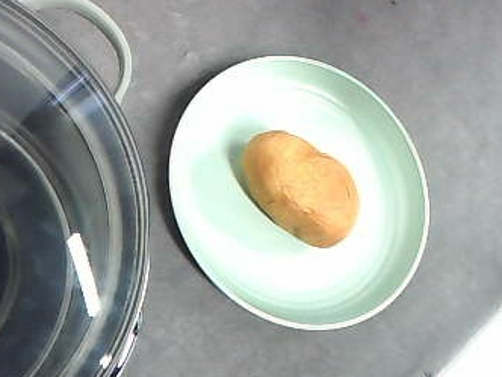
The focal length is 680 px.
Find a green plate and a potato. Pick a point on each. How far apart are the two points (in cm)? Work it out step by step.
Green plate: at (294, 283), depth ≈ 49.5 cm
Potato: at (301, 185), depth ≈ 46.8 cm
Difference across the image ≈ 6.9 cm
Depth difference = 49.5 − 46.8 = 2.7 cm
Distance = √(difference across the image² + depth difference²) = √(6.9² + 2.7²) = 7.4 cm
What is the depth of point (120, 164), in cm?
32.5
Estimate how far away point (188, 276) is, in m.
0.471
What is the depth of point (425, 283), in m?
0.534
